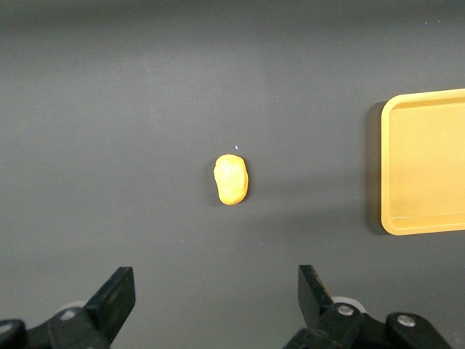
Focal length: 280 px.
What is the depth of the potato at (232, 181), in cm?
51.5
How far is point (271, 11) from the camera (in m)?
0.494
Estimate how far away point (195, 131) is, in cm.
53.5
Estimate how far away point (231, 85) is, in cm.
51.8
